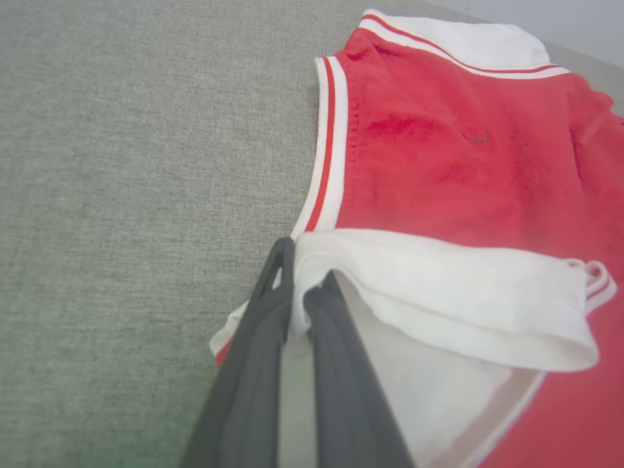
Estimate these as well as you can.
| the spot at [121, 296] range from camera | 4.4 inches |
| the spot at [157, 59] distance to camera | 6.5 inches |
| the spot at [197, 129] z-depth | 5.9 inches |
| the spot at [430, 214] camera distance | 6.0 inches |
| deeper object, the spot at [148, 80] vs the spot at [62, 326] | The spot at [148, 80] |
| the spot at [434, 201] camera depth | 6.2 inches |
